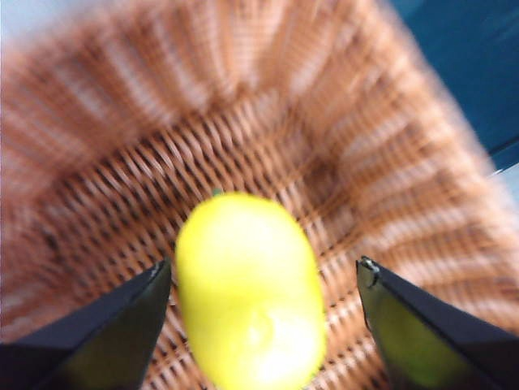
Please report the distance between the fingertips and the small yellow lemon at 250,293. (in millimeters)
13 mm
